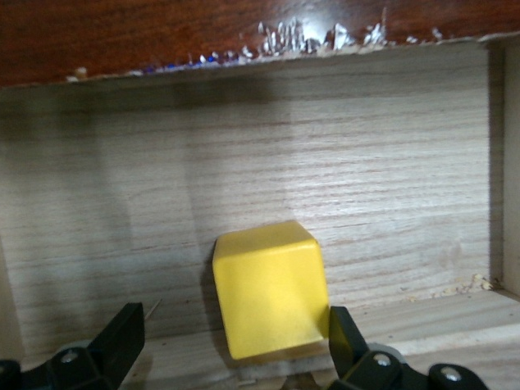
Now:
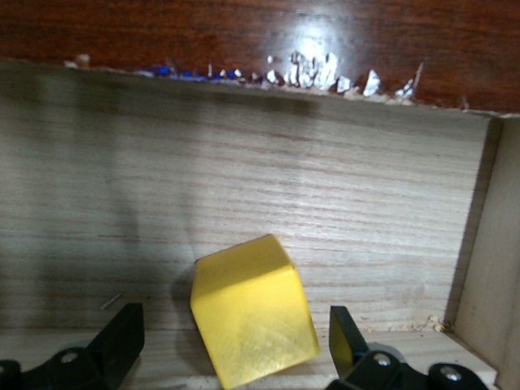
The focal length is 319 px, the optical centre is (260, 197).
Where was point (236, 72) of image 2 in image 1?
[213, 54]
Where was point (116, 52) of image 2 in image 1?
[107, 59]
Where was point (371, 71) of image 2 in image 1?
[337, 25]
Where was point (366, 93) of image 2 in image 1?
[336, 47]
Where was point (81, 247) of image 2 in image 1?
[118, 263]
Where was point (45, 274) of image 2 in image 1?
[90, 294]
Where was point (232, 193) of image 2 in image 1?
[246, 187]
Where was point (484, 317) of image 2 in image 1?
out of view
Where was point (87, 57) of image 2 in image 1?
[84, 70]
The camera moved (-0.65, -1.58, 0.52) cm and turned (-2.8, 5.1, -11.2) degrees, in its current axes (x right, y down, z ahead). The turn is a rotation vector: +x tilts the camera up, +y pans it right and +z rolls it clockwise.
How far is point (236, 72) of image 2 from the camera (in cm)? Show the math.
In image 1: (213, 54)
Lens distortion: small
Corrected for the turn = (213, 54) rotated by (2.8, -5.1, 11.2) degrees = (214, 23)
Parallax in y = 23 - 72 = -49 px
Pixels from centre = 23 - 197 = -174 px
Depth = (focal length * move down - pixels from centre * move ahead) / parallax = (319 * (-1.58) - (-174) * 0.52) / (-49) = (-504.02 - (-90.48)) / (-49) = -413.54 / (-49) = 8.4 cm
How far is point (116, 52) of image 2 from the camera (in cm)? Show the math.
In image 1: (107, 59)
Lens distortion: small
Corrected for the turn = (107, 59) rotated by (2.8, -5.1, 11.2) degrees = (100, 1)
Parallax in y = 1 - 52 = -51 px
Pixels from centre = 1 - 197 = -196 px
Depth = (focal length * move down - pixels from centre * move ahead) / parallax = (319 * (-1.58) - (-196) * 0.52) / (-51) = (-504.02 - (-101.92)) / (-51) = -402.1 / (-51) = 7.9 cm
